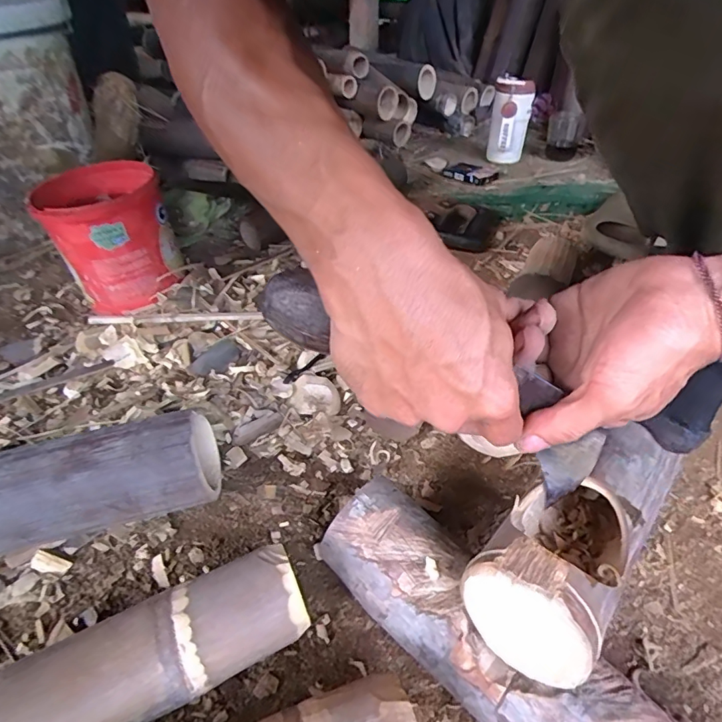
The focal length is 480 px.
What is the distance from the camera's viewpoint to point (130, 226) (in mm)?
542

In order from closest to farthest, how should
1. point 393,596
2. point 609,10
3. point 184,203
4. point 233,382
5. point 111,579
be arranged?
1. point 609,10
2. point 393,596
3. point 111,579
4. point 233,382
5. point 184,203

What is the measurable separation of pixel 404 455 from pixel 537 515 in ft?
0.473

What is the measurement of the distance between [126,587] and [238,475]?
0.117m

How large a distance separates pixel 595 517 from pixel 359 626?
0.596 ft

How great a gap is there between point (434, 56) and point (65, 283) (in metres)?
1.375

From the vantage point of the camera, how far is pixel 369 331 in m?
0.212

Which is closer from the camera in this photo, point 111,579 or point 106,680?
point 106,680

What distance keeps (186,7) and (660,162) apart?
234 mm

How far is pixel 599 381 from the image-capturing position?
23.3 centimetres

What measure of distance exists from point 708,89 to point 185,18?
0.748 ft

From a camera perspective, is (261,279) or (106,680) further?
(261,279)

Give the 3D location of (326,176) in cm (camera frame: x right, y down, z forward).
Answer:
(-1.5, -8.1, 21.1)

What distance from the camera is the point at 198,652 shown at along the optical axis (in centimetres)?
26.6

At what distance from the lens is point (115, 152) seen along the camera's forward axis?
75.9cm

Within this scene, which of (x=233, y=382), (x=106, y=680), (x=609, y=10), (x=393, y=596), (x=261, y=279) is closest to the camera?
(x=609, y=10)

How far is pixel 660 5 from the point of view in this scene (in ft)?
0.482

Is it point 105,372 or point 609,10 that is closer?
point 609,10

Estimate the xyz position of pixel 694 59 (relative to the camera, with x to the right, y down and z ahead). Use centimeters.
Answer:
(10.8, -9.7, 15.5)

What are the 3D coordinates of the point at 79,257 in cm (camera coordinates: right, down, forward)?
(-32.2, -11.9, 54.7)

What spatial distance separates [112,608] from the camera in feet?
1.113

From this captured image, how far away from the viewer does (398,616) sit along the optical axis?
0.983 feet

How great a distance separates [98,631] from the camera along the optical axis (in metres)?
0.274
